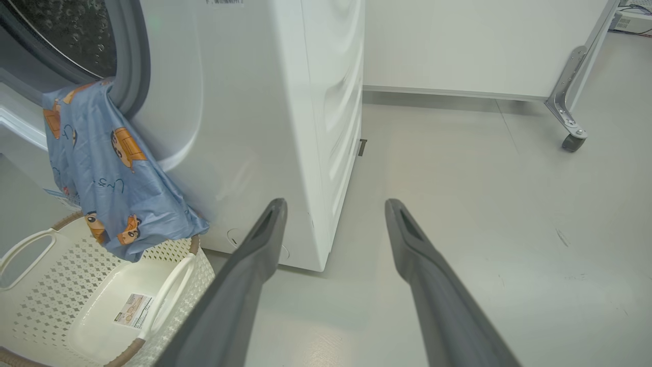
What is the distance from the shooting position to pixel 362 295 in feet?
1.515

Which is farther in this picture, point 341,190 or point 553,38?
point 553,38

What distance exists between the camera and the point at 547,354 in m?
0.370

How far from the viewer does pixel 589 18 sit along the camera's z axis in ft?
1.973

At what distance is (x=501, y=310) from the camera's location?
0.422 meters

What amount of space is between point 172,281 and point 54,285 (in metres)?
0.310

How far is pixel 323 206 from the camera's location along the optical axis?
0.396 m

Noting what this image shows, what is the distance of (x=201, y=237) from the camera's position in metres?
0.470

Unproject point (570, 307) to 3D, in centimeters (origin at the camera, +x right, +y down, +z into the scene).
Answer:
(43.4, 18.6, 41.3)

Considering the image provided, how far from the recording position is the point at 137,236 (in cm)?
31.8

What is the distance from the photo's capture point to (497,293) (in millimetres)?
444

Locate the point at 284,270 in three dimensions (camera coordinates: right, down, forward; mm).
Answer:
(-81, 139, 506)

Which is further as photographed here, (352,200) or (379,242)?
(352,200)

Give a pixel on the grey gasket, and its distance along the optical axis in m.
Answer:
(133, 61), 0.245 m

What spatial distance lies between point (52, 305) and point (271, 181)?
1.591 feet

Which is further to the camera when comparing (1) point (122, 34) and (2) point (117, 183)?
(2) point (117, 183)

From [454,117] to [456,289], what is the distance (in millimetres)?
962

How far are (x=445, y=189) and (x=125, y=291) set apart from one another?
29.90 inches
